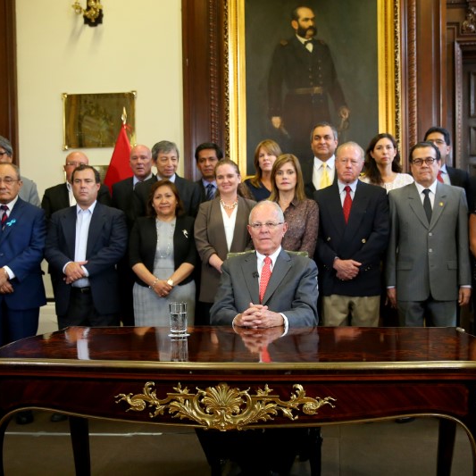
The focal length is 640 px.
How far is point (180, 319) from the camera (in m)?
2.633
